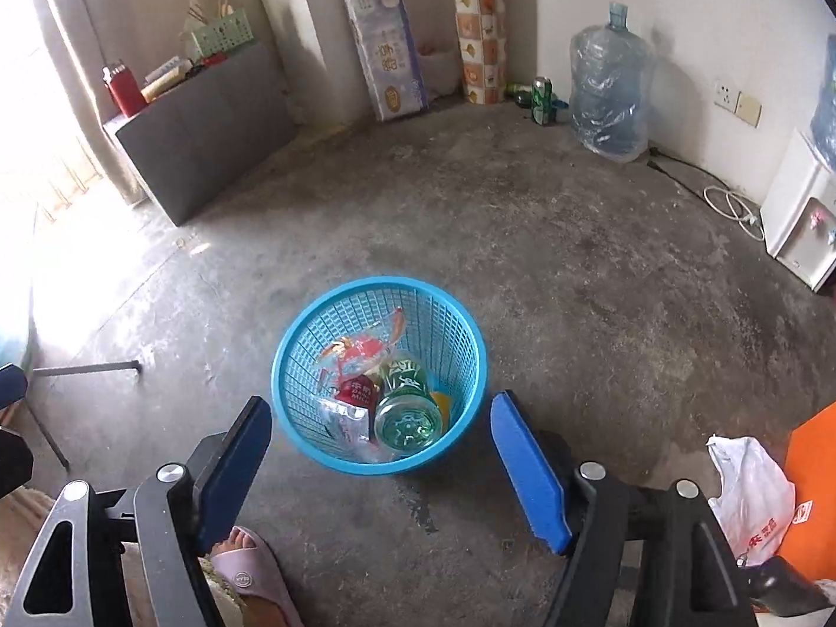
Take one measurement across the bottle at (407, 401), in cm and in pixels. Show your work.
Actual span: about 5.9 cm
Edge pixels: (375, 414), (429, 393)
Span in the image = sqrt((429 - 375)^2 + (414 - 393)^2) = 58 px
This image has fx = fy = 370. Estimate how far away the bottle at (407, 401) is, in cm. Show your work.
Distance = focal length * actual span / span in the image = 370 * 5.9 / 58 = 37.6 cm
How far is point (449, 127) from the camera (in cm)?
108.3
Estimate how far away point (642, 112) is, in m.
0.743
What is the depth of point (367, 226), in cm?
85.9
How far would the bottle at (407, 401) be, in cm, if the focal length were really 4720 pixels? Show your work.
Distance = focal length * actual span / span in the image = 4720 * 5.9 / 58 = 480.1 cm
